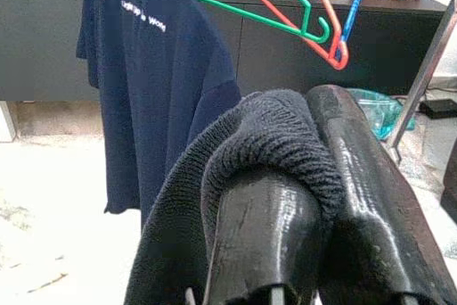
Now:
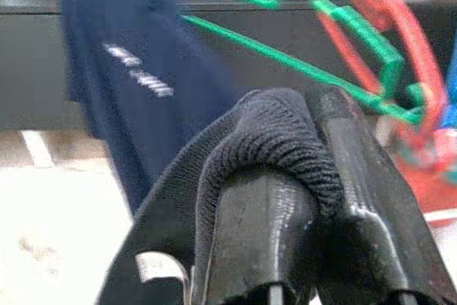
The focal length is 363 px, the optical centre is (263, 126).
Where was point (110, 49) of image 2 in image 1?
[125, 4]
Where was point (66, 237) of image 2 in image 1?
[35, 199]
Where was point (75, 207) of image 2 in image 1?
[41, 174]
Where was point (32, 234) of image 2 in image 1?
[1, 197]
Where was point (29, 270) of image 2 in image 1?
[2, 225]
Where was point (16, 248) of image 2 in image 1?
out of view
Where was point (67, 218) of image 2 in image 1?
[34, 184]
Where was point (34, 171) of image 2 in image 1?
out of view
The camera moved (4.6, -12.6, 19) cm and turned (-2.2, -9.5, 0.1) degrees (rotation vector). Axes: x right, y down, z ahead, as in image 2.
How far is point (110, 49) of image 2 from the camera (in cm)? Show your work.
In image 1: (125, 4)
Lens distortion: small
Without the rotation = (125, 4) rotated by (2.2, 9.5, -0.1) degrees = (189, -5)
Parallax in x = 189 - 110 = 79 px
Pixels from centre = 189 - 263 = -74 px
Depth = (focal length * move right - pixels from centre * move ahead) / parallax = (363 * 4.6 - (-74) * 19) / 79 = (1669.8 - (-1406)) / 79 = 3075.8 / 79 = 38.9 cm
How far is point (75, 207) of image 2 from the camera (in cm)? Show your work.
In image 1: (41, 174)
Lens distortion: small
Without the rotation = (41, 174) rotated by (2.2, 9.5, -0.1) degrees = (117, 157)
Parallax in y = 157 - 207 = -50 px
Pixels from centre = 157 - 126 = 31 px
Depth = (focal length * move down - pixels from centre * move ahead) / parallax = (363 * (-12.6) - 31 * 19) / (-50) = (-4573.8 - 589) / (-50) = -5162.8 / (-50) = 103.3 cm
